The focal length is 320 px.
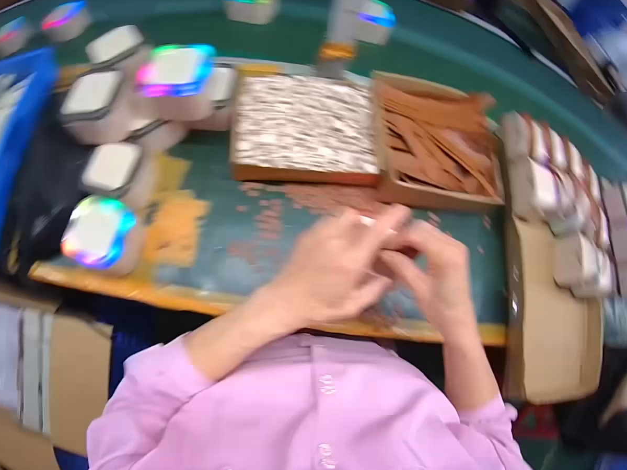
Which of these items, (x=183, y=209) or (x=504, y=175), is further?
(x=504, y=175)

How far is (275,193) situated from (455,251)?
261 millimetres

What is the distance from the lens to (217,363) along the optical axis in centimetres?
28.1

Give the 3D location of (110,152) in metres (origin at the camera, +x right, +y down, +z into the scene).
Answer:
(-0.263, -0.118, 0.354)

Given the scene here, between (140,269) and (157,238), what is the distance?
0.164 feet

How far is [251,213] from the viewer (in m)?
0.432

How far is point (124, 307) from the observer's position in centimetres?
70.2

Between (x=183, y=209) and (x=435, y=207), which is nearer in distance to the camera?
(x=183, y=209)

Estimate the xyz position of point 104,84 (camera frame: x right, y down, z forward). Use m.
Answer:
(-0.254, -0.203, 0.312)

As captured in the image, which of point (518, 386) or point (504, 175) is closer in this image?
point (518, 386)

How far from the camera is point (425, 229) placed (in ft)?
0.990

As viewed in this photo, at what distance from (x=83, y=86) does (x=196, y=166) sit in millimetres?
207

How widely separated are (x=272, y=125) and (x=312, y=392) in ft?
1.085

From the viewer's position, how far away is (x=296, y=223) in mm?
439

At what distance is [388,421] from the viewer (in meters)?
0.240

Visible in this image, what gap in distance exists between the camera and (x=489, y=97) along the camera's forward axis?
451 millimetres

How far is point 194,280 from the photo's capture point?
40.2 cm

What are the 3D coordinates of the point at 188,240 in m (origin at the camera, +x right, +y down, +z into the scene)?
(-0.169, 0.006, 0.413)

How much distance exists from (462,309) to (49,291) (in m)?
0.742

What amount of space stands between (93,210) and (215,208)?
16.8cm

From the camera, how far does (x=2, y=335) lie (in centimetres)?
47.0
